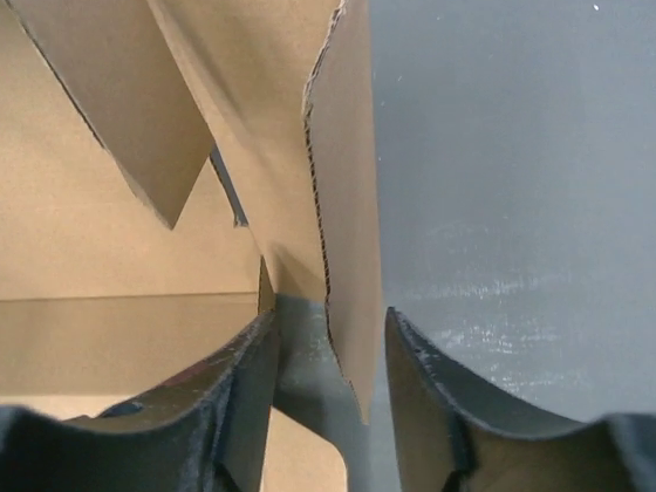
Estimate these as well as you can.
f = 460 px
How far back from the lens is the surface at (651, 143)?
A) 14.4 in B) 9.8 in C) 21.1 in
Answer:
B) 9.8 in
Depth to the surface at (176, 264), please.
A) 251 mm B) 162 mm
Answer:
A) 251 mm
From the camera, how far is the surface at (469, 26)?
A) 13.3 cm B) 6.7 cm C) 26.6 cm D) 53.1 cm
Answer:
C) 26.6 cm
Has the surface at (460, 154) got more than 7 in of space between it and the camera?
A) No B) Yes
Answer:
B) Yes
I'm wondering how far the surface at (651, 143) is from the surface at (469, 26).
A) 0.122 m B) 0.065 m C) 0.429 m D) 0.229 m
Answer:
A) 0.122 m
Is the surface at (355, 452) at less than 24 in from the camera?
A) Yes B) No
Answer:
A) Yes
